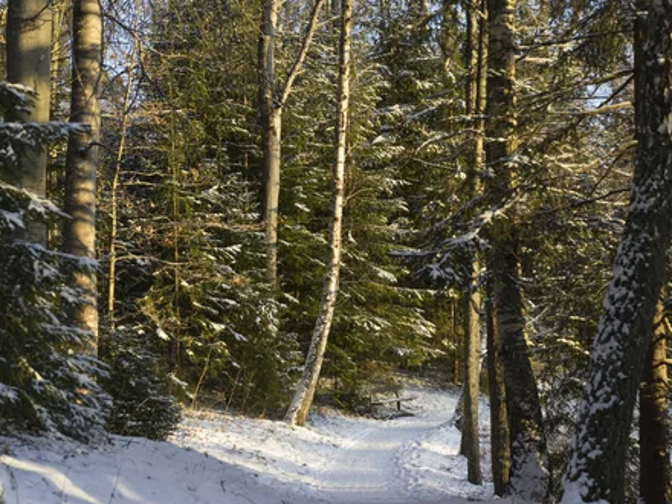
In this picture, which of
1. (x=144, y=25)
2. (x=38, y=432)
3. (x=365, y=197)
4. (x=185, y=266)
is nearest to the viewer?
(x=38, y=432)

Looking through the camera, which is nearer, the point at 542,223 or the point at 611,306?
the point at 611,306

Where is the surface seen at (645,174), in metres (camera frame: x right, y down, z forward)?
(2.84, -0.71, 6.14)

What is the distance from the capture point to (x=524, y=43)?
8.34 m

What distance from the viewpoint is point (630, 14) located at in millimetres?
6956

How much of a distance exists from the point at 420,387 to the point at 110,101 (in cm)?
1789

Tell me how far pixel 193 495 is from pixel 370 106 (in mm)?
15254

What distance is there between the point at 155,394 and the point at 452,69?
8305 mm

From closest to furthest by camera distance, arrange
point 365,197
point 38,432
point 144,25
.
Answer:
point 38,432 → point 144,25 → point 365,197

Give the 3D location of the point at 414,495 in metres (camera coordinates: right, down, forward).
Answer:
(1.18, 3.68, 9.88)

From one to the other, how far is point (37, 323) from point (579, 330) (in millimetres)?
6370

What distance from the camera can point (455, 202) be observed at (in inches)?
372

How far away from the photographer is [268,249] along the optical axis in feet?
53.6

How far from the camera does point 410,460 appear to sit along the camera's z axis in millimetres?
13375

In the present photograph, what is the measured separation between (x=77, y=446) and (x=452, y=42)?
752 centimetres

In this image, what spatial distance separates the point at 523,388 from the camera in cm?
790

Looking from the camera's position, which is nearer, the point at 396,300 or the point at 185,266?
the point at 185,266

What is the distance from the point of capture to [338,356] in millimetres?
19490

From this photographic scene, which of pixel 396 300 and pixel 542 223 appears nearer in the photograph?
pixel 542 223

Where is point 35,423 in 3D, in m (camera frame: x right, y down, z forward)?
(-2.84, 1.62, 6.07)

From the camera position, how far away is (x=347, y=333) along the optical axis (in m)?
19.7

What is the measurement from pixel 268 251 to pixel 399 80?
7.36m

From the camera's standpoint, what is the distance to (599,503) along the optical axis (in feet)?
19.4
